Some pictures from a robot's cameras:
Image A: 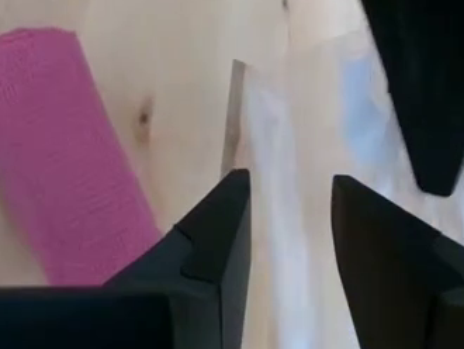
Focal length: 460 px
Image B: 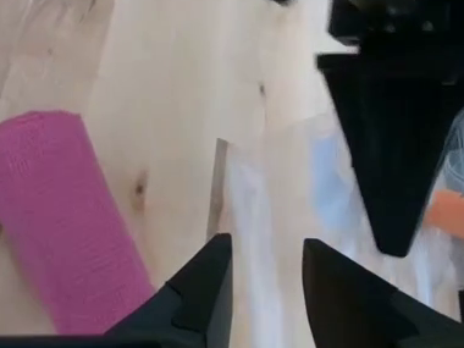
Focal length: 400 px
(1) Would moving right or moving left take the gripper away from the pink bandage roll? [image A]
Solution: right
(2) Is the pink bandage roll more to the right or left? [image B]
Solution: left
